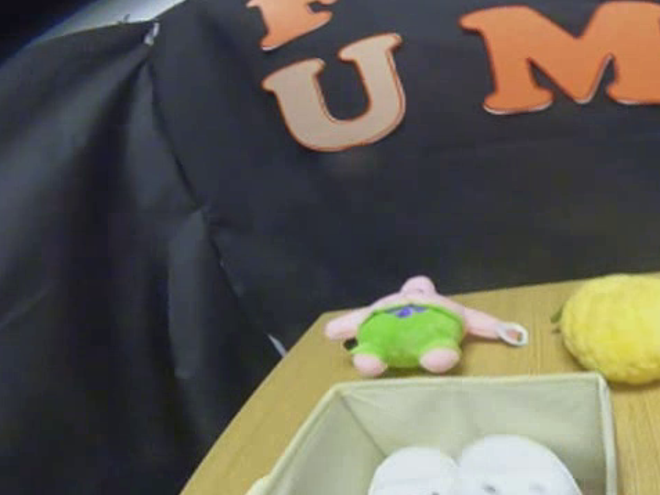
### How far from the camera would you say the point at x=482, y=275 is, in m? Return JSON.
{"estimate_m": 0.836}

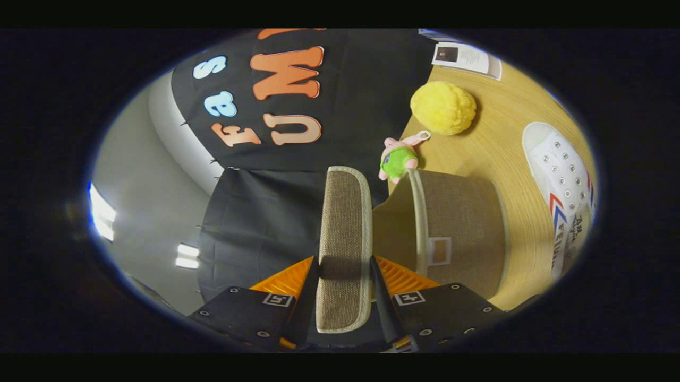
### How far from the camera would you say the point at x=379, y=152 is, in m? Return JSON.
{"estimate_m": 0.933}

